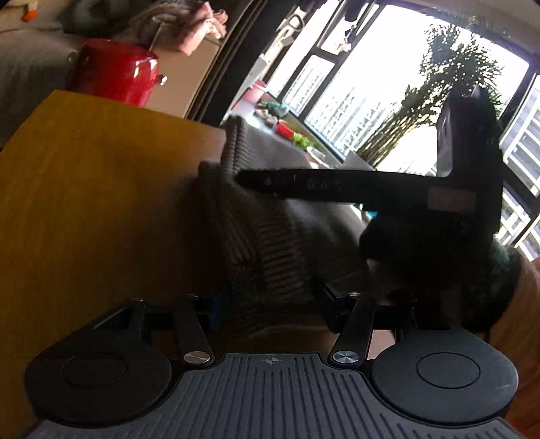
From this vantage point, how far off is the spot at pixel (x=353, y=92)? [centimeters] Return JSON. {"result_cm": 247.3}
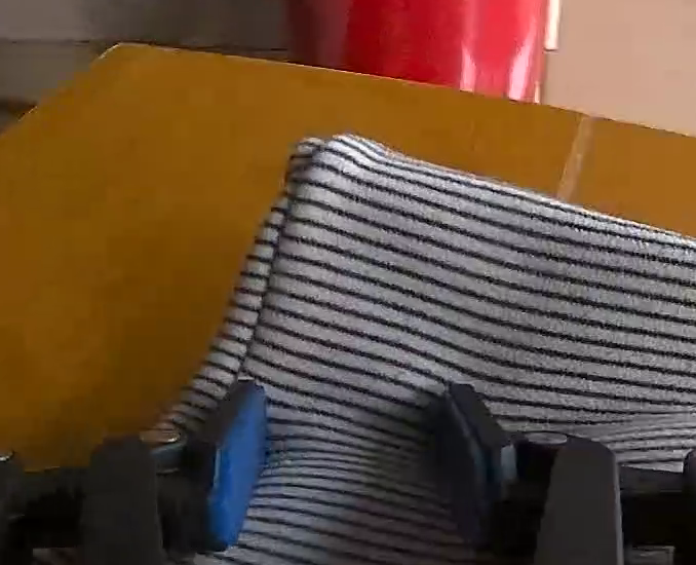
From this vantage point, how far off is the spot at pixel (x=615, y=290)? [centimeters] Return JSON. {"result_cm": 13.9}
